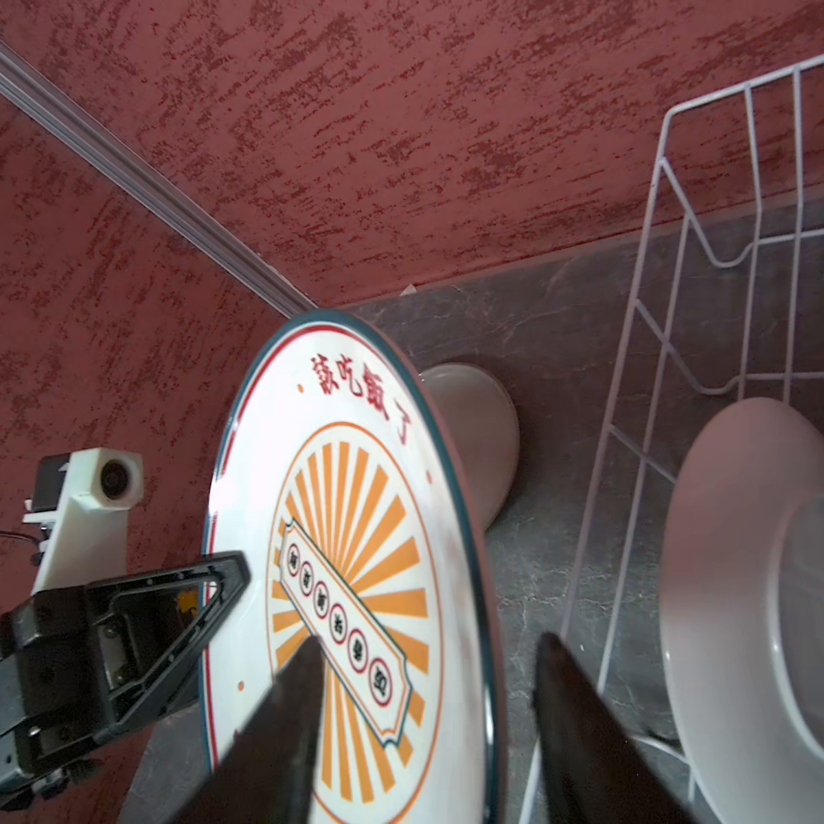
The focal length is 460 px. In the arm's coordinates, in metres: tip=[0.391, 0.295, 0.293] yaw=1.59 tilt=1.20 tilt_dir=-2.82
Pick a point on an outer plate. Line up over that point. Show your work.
Outer plate: at (336, 490)
Spot straight below the gripper: (461, 676)
Offset right in the image ≈ -0.058 m
Offset up in the image ≈ 0.062 m
Image right, in the arm's axes = (cos(yaw), sin(yaw)) = (cos(1.59), sin(1.59)) = (-0.019, 1.000)
Image up, in the arm's axes = (-sin(yaw), cos(yaw)) = (-1.000, -0.019)
Move = offset right × image right + offset up × image up = -0.058 × (-0.019, 1.000) + 0.062 × (-1.000, -0.019) = (-0.061, -0.059) m
New position = tip + move = (0.391, 0.295) + (-0.061, -0.059) = (0.330, 0.236) m
Distance to move = √((-0.061)² + (-0.059)²) = 0.085 m
Already lined up (within 0.02 m)? 0.085 ≥ 0.02, so no
